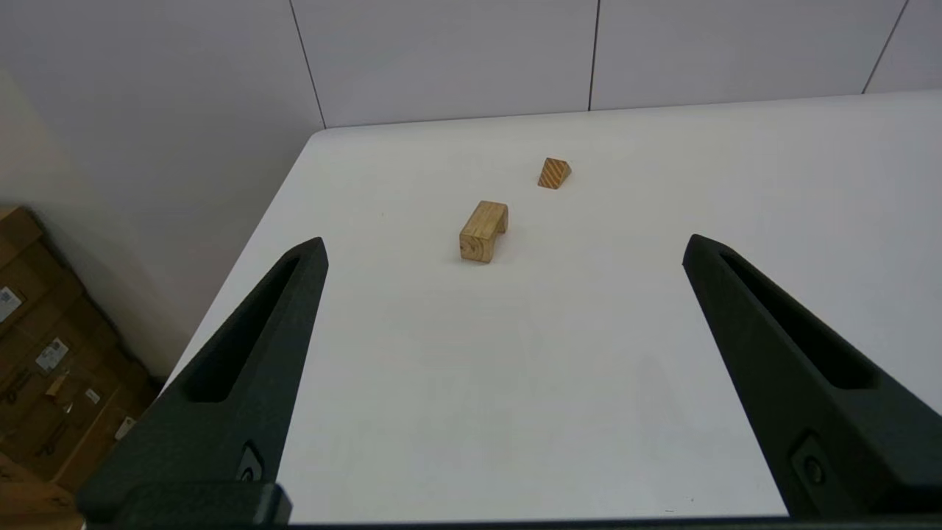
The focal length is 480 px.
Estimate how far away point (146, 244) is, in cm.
88.0
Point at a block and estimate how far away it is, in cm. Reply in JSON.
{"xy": [486, 225], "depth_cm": 44.9}
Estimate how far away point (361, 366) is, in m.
0.369
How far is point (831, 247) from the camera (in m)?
0.442
